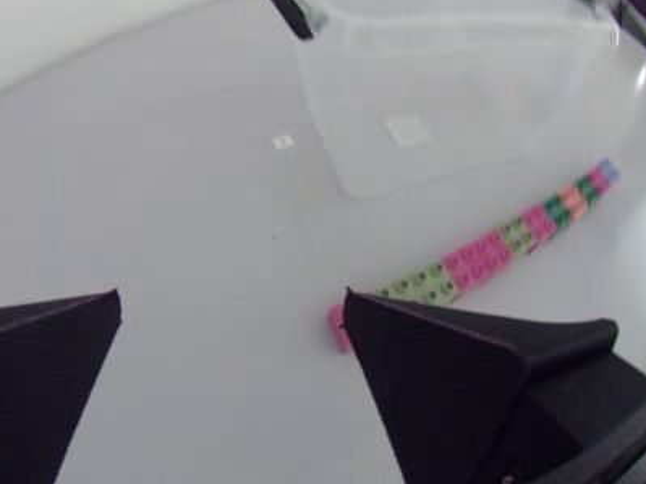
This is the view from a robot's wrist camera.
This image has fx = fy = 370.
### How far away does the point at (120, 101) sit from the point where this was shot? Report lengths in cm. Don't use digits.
thirty-nine centimetres

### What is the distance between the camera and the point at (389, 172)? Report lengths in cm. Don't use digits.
thirty-four centimetres

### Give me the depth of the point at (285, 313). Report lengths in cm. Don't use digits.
twenty-seven centimetres

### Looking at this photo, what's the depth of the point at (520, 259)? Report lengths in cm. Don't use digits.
thirty centimetres

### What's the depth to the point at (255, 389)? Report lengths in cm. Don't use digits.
twenty-four centimetres

